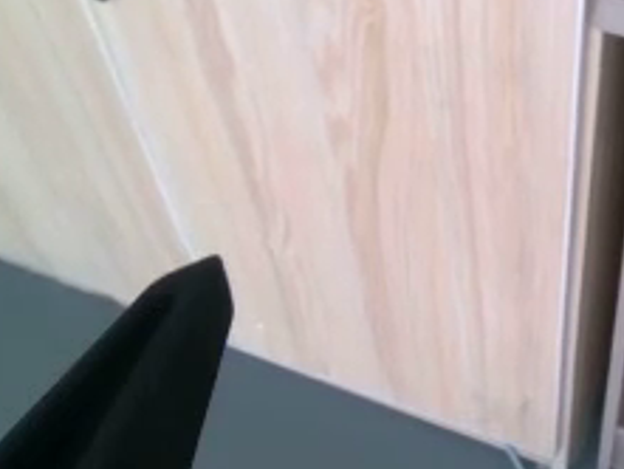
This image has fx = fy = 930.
Estimate the camera's range to point (26, 52).
[1] 2.10 m
[2] 0.96 m
Answer:
[2] 0.96 m
Looking at this photo, what's the depth of the cabinet door near (360, 80)?
[1] 1.61 m
[2] 2.35 m
[3] 1.10 m
[4] 0.75 m
Answer:
[4] 0.75 m
Find out if point (114, 18) is farther than 0.5 m from the camera
[1] No
[2] Yes
Answer:
[2] Yes
Under 2 m from the camera, point (501, 292)?
[1] No
[2] Yes
Answer:
[2] Yes
distance camera point (32, 63)
[1] 0.97 m
[2] 1.87 m
Answer:
[1] 0.97 m
